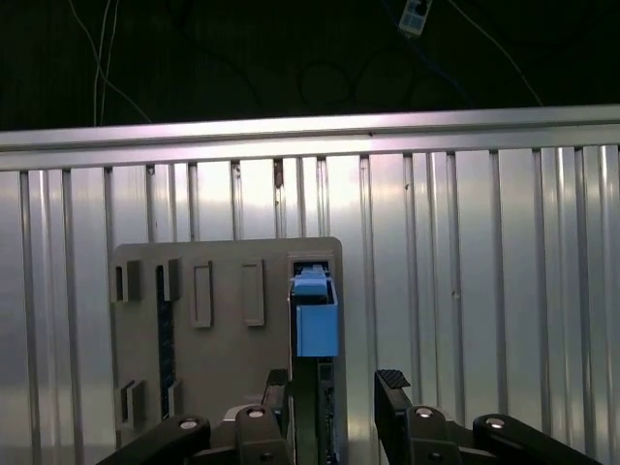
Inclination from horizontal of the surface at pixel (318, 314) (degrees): 2
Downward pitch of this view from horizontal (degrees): 89
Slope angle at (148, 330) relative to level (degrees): 3
